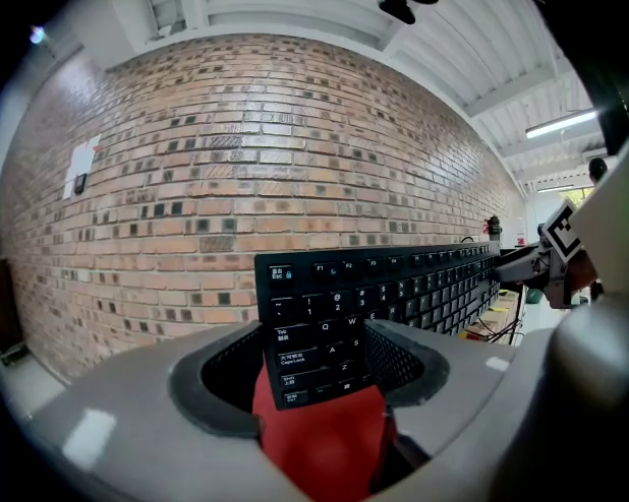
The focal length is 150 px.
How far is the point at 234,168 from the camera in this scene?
448mm

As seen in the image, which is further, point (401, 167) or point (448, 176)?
point (448, 176)

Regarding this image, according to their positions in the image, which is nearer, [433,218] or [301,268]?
[301,268]

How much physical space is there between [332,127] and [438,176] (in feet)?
2.31

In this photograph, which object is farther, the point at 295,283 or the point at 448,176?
the point at 448,176

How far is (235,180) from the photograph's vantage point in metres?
0.45

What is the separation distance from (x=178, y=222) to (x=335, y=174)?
1.887 ft

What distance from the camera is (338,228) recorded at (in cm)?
55.0

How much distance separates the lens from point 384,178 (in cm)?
60.4

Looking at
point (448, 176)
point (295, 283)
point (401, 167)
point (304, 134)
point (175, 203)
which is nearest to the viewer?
point (295, 283)

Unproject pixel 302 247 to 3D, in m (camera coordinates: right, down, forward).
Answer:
(-0.040, -0.012, 0.518)

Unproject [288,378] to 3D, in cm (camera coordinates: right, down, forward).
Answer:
(-1.7, 8.1, 8.1)

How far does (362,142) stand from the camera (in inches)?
22.63

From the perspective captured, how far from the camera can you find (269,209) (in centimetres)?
48.5

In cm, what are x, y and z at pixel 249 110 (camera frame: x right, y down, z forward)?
(-25.4, -54.7, 44.6)

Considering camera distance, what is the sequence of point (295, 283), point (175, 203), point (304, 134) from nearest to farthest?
point (295, 283)
point (175, 203)
point (304, 134)

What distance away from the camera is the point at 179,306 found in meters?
0.41

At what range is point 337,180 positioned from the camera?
54.5cm

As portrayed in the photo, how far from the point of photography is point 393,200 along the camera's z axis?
0.62 meters

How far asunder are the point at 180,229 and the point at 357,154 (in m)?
0.72

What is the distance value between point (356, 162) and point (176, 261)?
2.488 feet

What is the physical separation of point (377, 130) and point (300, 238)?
0.65 m

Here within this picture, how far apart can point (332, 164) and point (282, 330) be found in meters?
0.60
